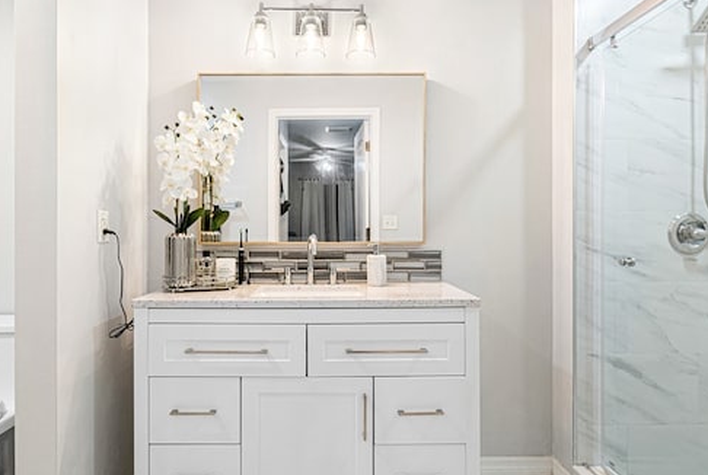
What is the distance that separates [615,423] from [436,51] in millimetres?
1736

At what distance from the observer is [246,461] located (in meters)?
1.95

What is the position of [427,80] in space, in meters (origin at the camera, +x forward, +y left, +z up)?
(2.69, -0.33, 0.71)

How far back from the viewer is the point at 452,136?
269cm

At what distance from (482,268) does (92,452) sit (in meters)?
1.76

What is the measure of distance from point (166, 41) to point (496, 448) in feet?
7.81

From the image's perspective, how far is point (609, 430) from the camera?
2301 mm

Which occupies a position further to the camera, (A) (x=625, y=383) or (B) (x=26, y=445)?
(A) (x=625, y=383)

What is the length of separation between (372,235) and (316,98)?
0.67m

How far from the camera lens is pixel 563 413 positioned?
257 cm

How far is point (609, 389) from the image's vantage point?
7.56 ft

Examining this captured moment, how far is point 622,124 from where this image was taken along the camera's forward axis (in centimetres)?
229

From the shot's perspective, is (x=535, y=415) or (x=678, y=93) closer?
(x=678, y=93)

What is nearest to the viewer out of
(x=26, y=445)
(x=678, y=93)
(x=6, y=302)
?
(x=26, y=445)

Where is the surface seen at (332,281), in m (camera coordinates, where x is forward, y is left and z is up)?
(2.64, 0.10, -0.20)

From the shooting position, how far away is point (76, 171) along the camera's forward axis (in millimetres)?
1837

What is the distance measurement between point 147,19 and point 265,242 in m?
1.14

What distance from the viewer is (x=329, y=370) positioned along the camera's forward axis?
6.49ft

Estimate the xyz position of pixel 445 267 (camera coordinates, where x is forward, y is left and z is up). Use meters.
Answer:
(2.68, -0.41, -0.14)

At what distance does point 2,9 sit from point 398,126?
1844 millimetres

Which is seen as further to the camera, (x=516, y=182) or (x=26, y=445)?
(x=516, y=182)

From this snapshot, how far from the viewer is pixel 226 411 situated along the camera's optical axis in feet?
6.40

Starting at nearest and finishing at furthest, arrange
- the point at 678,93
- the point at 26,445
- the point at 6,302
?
the point at 26,445, the point at 678,93, the point at 6,302
